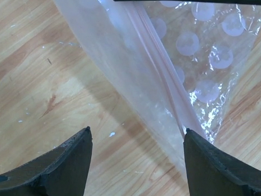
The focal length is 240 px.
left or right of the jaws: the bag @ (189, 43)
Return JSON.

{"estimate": "right"}

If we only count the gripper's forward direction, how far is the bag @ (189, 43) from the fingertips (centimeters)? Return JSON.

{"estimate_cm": 14.3}

